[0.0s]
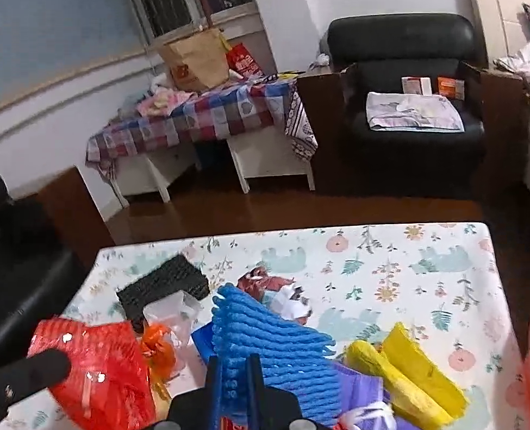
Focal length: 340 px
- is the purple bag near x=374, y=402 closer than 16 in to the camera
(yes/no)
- Yes
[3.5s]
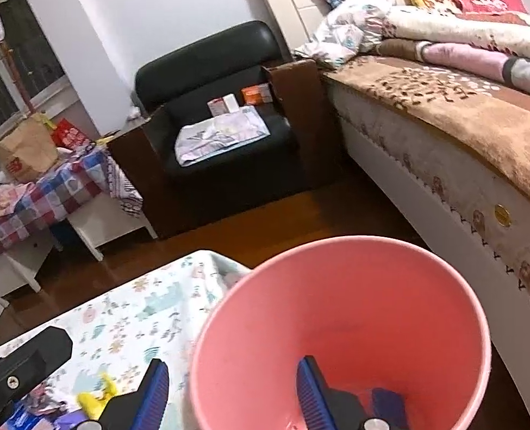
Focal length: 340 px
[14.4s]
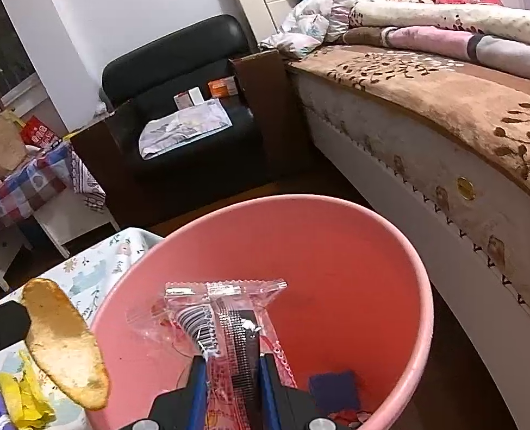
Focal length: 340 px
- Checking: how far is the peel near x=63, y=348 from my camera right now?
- 5 in
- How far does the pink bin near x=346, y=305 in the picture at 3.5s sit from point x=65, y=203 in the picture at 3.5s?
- 58 in
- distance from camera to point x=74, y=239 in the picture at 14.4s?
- 62 in
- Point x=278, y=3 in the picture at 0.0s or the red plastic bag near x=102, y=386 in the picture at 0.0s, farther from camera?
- Point x=278, y=3 in the picture at 0.0s
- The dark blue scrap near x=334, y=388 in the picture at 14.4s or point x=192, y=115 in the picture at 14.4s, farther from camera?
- Point x=192, y=115 in the picture at 14.4s
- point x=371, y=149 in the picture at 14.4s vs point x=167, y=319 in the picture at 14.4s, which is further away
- Point x=371, y=149 in the picture at 14.4s
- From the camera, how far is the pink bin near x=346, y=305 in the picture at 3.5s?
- 13 in
